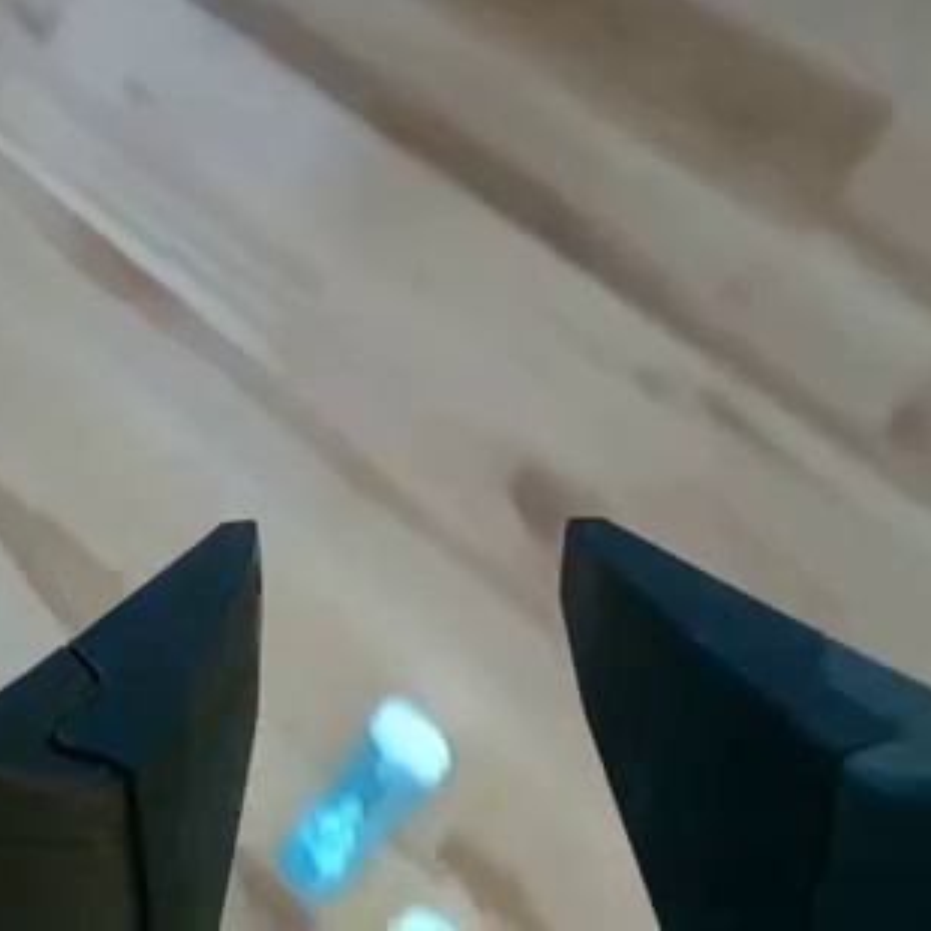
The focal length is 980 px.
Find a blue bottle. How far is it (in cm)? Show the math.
Position in the image: (391, 776)
Edge pixels: (333, 784), (394, 828)
Span in pixels = √((394 − 333)² + (828 − 784)²) = 75 px
Real span ≈ 2.4 cm
Depth = focal length × real span / span in pixels = 980 × 2.4 / 75 = 31.4 cm
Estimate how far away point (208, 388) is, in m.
0.346
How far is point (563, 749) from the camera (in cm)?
29.7
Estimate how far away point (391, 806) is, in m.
0.311
